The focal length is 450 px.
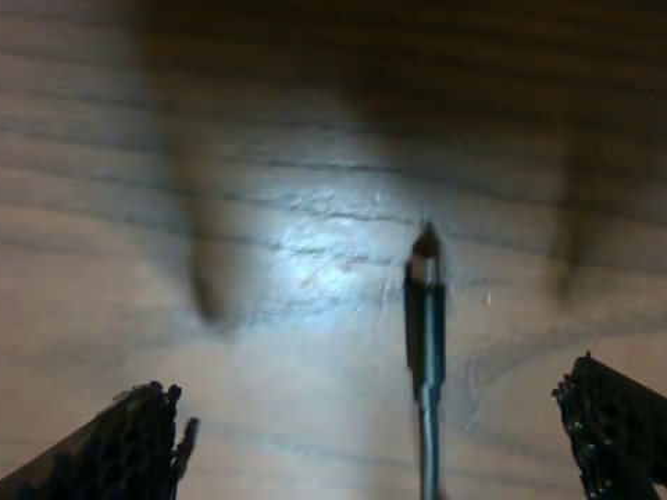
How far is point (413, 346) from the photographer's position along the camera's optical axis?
114 millimetres

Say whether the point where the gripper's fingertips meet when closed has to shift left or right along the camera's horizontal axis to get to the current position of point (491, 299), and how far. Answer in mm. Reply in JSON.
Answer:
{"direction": "right", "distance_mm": 34}

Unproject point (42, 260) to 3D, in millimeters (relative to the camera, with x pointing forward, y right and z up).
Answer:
(108, -68, -2)

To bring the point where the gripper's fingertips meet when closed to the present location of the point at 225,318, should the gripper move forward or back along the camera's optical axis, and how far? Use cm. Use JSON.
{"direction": "forward", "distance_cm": 2.0}

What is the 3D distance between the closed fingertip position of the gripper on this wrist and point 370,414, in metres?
0.039

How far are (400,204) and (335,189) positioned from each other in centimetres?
1.4

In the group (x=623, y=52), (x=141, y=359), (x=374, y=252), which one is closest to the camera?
(x=623, y=52)

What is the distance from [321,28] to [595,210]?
0.222 ft

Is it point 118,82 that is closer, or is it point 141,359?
point 118,82

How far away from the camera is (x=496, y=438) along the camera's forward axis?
0.134 metres

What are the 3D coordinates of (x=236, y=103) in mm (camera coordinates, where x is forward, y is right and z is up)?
(87, -18, 28)

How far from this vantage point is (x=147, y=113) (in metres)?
0.089

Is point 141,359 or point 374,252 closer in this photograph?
point 374,252

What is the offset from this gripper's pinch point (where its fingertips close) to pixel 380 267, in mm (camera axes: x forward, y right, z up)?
(9, 7, 30)

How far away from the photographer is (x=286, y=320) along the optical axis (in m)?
0.114

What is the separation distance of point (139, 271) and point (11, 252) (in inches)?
1.15

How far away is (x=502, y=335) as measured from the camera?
0.113 metres

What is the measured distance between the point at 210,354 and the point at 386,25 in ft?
0.296

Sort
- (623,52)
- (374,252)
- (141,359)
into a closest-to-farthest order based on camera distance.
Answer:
(623,52) < (374,252) < (141,359)

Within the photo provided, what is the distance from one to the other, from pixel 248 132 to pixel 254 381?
0.228 ft

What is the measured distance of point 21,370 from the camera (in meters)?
0.128

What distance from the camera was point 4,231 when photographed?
104 millimetres

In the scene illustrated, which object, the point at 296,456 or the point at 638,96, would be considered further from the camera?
the point at 296,456

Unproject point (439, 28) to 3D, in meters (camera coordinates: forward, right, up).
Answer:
(0.079, 0.019, 0.039)

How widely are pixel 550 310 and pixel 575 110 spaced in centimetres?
4.9

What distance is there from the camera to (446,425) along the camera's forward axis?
13.2cm

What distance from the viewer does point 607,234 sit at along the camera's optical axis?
97 mm
